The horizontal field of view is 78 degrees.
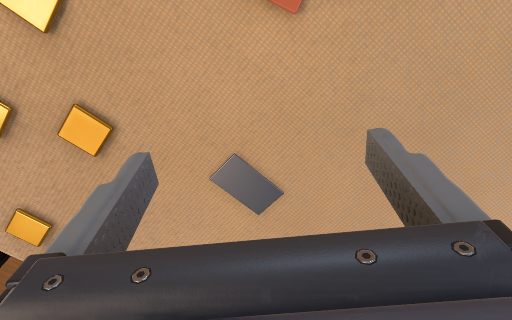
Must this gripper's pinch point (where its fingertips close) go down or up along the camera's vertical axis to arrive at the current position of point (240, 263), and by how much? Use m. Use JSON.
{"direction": "down", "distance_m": 0.025}

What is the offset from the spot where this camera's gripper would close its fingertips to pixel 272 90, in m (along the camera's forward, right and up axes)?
(0.116, 0.013, 0.061)

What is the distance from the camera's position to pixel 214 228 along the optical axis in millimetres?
356

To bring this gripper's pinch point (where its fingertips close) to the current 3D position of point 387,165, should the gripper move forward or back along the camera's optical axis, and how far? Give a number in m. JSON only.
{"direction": "back", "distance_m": 0.033}

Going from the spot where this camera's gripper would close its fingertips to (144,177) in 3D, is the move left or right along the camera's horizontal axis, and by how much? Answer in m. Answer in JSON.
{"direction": "left", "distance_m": 0.055}

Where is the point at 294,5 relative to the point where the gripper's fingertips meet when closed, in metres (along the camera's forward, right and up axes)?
(0.079, 0.029, 0.118)

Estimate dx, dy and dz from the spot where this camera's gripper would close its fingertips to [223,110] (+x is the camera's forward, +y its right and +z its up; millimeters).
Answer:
(125, -31, 44)

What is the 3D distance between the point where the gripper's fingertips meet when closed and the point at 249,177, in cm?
15.8

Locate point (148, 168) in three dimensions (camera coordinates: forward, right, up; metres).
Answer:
(0.156, -0.054, -0.004)

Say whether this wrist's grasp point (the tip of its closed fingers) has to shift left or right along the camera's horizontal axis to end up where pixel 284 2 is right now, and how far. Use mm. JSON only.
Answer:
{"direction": "right", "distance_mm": 21}

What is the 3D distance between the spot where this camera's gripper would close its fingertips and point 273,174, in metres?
0.16

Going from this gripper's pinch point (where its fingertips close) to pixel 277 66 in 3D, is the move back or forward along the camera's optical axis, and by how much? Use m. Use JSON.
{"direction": "forward", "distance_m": 0.106}

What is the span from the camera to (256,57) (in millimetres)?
267

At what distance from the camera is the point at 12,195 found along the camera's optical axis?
1.093ft

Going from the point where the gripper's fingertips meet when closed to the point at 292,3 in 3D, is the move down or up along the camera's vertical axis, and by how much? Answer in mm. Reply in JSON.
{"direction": "up", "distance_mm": 120}

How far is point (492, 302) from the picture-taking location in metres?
0.06

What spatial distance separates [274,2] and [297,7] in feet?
0.06

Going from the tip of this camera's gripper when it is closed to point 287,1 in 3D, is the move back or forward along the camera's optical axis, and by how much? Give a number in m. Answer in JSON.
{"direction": "forward", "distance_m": 0.078}
